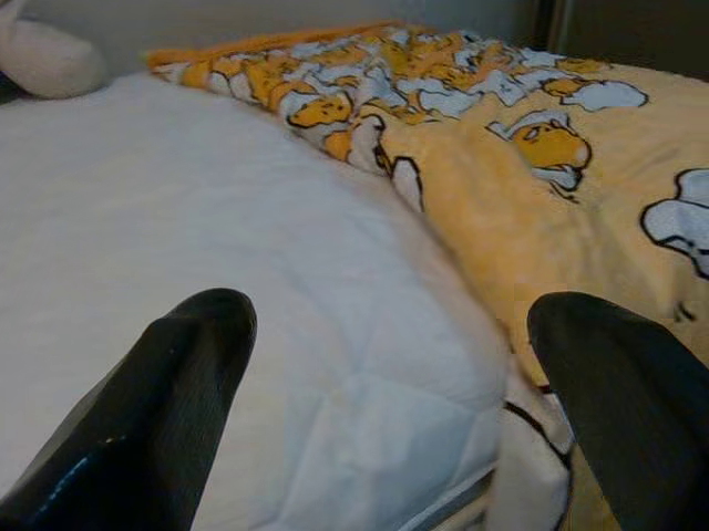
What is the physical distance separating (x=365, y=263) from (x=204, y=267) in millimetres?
159

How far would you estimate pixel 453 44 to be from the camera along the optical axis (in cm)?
103.2

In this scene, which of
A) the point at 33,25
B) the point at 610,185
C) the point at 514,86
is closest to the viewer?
the point at 610,185

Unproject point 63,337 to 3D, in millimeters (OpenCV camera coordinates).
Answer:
(-251, 61, 379)

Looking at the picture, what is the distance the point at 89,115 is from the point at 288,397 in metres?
0.829

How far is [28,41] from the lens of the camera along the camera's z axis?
0.919 meters

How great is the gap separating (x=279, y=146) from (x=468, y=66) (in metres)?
0.474

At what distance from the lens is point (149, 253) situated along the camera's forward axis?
0.472 m

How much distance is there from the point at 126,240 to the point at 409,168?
0.320 metres

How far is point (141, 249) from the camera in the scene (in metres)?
0.481

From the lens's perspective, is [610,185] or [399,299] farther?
[610,185]

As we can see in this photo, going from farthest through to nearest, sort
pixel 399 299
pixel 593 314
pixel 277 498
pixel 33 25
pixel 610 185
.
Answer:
pixel 33 25 → pixel 610 185 → pixel 399 299 → pixel 277 498 → pixel 593 314

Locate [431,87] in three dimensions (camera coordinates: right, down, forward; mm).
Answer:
(126, -316, 803)

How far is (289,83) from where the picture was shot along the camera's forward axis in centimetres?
79.5

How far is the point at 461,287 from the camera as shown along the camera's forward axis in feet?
1.305

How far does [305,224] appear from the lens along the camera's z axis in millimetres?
501

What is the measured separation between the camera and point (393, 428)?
1.028 feet

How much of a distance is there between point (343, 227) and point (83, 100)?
0.811 meters

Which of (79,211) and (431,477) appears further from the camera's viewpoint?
(79,211)

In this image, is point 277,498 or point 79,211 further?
point 79,211

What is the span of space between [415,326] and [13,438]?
0.963 feet

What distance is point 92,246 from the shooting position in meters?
0.493

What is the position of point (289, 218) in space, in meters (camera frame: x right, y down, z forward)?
(-0.080, -0.053, 0.512)
